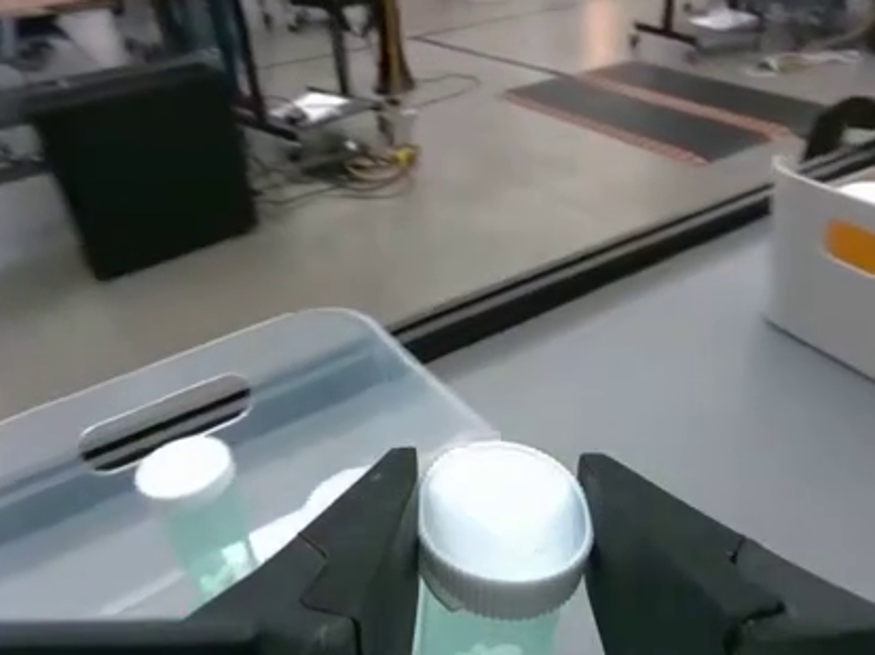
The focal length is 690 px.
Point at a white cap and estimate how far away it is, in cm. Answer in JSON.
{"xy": [506, 527], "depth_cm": 9.5}
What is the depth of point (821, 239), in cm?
29.9
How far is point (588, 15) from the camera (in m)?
4.83
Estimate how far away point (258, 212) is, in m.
2.65
